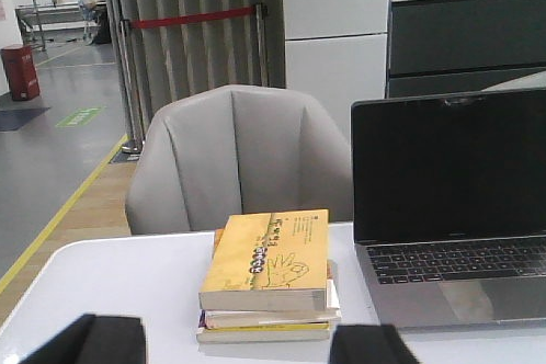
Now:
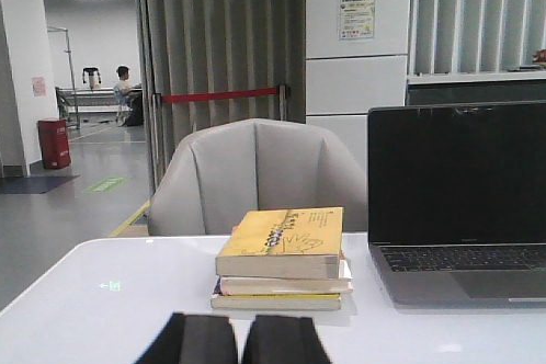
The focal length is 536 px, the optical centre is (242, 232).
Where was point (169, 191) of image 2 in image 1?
[146, 175]
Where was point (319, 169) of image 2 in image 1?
[301, 141]
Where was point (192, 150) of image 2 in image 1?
[166, 127]
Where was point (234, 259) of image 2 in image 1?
[218, 295]
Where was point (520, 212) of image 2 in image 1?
[509, 204]
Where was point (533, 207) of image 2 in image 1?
[523, 199]
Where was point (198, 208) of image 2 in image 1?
[178, 188]
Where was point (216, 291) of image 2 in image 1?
[201, 323]
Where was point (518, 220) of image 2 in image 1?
[507, 213]
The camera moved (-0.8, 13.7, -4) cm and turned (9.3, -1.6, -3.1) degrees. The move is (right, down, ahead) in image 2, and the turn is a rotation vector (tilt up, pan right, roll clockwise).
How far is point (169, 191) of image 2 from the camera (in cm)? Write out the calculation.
Match in image 1: (146, 175)
Lens distortion: small
Without the rotation = (146, 175) rotated by (-9.3, 1.6, 3.1) degrees = (163, 258)
Shift in y = 258 - 191 = 67 px
Pixels from centre = 258 - 232 = 26 px
Depth = (focal length * move down - pixels from centre * move ahead) / shift = (536 * 13.7 - 26 * (-4)) / 67 = (7343.2 - (-104)) / 67 = 7447.2 / 67 = 111.2 cm
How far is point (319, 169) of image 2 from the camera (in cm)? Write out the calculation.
Match in image 1: (301, 141)
Lens distortion: small
Without the rotation = (301, 141) rotated by (-9.3, 1.6, 3.1) degrees = (318, 232)
Shift in y = 232 - 169 = 63 px
Pixels from centre = 232 - 232 = 0 px
Depth = (focal length * move down - pixels from centre * move ahead) / shift = (536 * 13.7 - 0 * (-4)) / 63 = (7343.2 - 0) / 63 = 7343.2 / 63 = 116.6 cm
